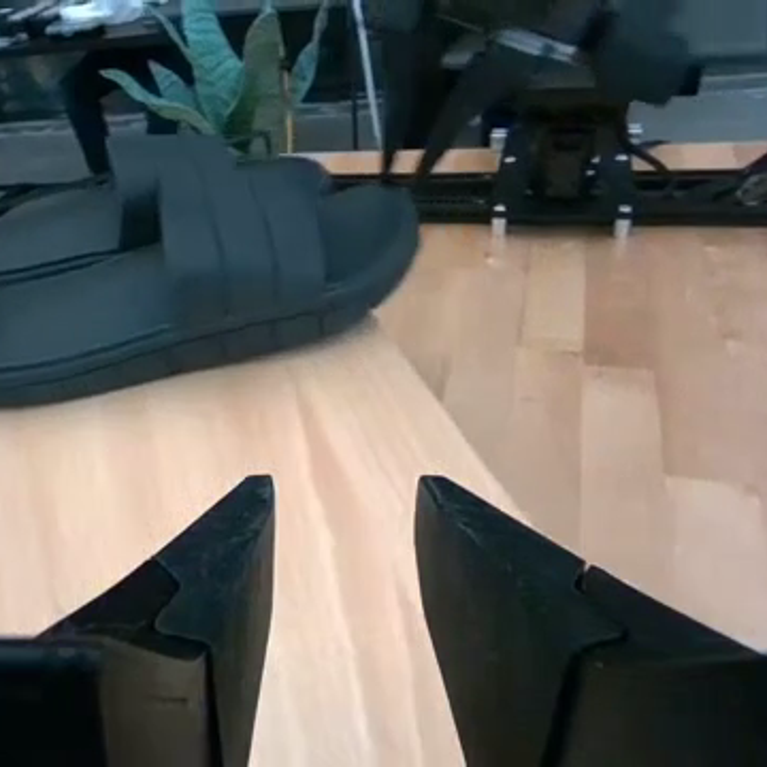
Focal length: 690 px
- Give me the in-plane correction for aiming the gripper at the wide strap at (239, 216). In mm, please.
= 33 to the left and 23 up
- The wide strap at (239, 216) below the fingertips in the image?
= no
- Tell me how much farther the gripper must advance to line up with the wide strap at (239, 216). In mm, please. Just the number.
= 236
